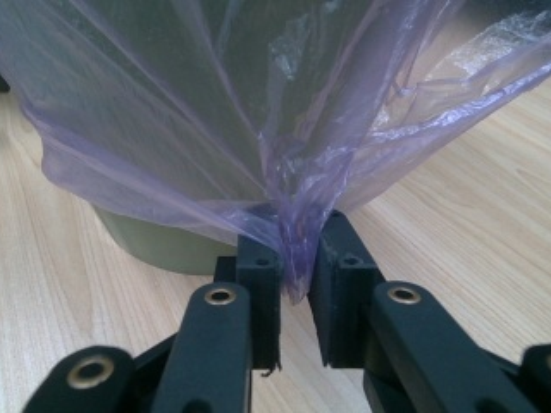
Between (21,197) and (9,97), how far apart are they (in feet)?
0.472

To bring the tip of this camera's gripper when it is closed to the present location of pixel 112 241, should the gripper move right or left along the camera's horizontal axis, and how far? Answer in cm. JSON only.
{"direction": "left", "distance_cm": 9.9}

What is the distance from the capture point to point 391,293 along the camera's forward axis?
7.2cm

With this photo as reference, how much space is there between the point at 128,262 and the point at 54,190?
0.279 feet

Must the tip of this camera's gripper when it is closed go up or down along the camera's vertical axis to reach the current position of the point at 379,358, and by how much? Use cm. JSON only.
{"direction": "down", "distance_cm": 2.3}

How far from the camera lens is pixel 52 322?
0.179 metres

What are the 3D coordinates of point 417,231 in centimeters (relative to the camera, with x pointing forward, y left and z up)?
(23.1, -8.6, -1.5)

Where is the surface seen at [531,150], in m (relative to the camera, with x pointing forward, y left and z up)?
(0.293, -0.194, 0.043)

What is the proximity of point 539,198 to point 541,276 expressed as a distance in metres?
0.067

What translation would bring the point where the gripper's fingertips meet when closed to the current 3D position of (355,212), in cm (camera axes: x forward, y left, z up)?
(12.8, -4.7, 0.3)

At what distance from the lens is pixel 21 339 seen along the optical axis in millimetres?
172

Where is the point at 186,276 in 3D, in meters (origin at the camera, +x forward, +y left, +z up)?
(0.201, 0.048, -0.038)

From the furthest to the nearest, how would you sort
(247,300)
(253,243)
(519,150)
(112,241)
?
(519,150)
(112,241)
(253,243)
(247,300)

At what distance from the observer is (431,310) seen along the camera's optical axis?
67 millimetres

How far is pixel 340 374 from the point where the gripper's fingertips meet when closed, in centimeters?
9.4

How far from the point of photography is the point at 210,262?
0.191 meters

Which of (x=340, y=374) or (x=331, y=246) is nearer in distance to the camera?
(x=331, y=246)

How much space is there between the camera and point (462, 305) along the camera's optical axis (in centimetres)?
19.7

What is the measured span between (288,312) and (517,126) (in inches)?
10.14

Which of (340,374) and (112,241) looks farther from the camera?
(112,241)

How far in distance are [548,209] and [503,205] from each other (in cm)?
2.9

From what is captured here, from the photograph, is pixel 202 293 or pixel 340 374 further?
pixel 340 374

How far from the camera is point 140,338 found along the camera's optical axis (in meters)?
0.176

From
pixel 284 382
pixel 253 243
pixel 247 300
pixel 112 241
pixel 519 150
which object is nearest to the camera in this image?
pixel 247 300

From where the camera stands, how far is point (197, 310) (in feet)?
0.218

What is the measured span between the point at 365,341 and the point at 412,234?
16.5 centimetres

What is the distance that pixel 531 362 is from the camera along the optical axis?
56 millimetres
